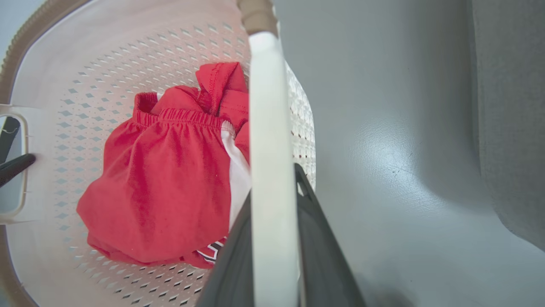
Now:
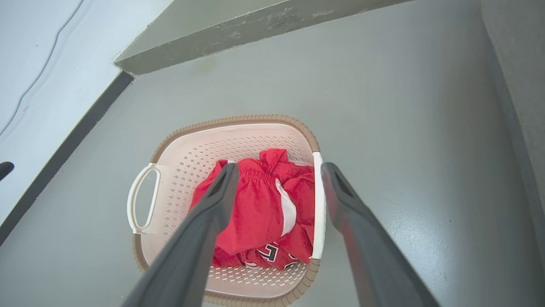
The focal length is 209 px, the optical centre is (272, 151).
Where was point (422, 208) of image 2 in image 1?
[400, 67]
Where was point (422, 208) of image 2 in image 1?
[399, 67]
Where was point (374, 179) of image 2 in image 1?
[361, 45]
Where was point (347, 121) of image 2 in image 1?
out of view
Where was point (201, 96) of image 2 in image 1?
out of view
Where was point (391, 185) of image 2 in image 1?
[375, 49]
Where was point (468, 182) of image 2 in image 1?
[443, 41]
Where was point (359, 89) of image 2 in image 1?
out of view
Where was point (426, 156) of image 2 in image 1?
[410, 19]
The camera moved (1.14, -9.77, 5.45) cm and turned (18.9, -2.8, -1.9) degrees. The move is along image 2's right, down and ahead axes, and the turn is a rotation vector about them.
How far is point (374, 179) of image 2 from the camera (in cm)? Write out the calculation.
Same point in image 1: (361, 45)
Lens distortion: small
Corrected for the turn = (361, 45) rotated by (-18.9, 2.8, 1.9) degrees = (366, 123)
Disparity in y = 123 - 179 = -56 px
Pixels from centre = 123 - 151 = -28 px
Depth = (focal length * move down - pixels from centre * move ahead) / disparity = (209 * (-9.77) - (-28) * 5.45) / (-56) = (-2041.93 - (-152.6)) / (-56) = -1889.33 / (-56) = 33.7 cm
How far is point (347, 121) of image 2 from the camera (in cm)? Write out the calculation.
Same point in image 1: out of view, so can't triangulate
Estimated depth: about 38.4 cm
